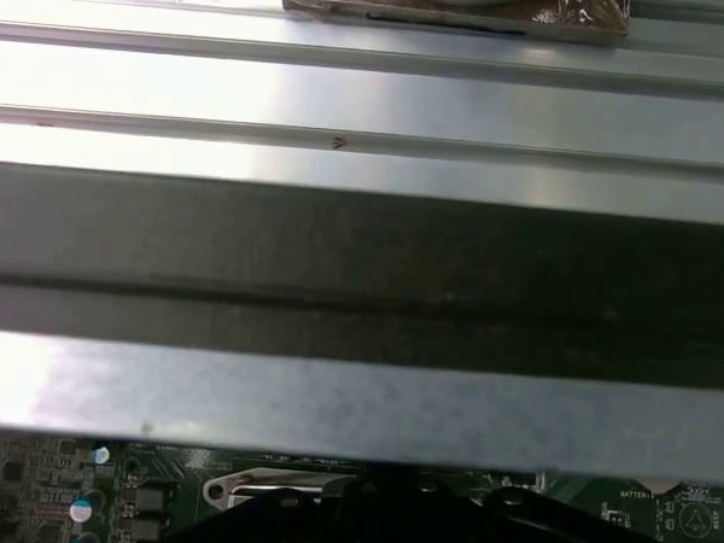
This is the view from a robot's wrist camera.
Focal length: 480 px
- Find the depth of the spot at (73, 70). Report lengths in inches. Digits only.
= 8
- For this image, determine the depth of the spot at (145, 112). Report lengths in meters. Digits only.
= 0.21
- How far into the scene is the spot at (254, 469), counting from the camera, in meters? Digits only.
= 0.17
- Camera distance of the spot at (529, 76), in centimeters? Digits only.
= 22
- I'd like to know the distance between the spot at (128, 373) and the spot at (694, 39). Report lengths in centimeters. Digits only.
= 28
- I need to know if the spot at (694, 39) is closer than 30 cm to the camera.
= yes
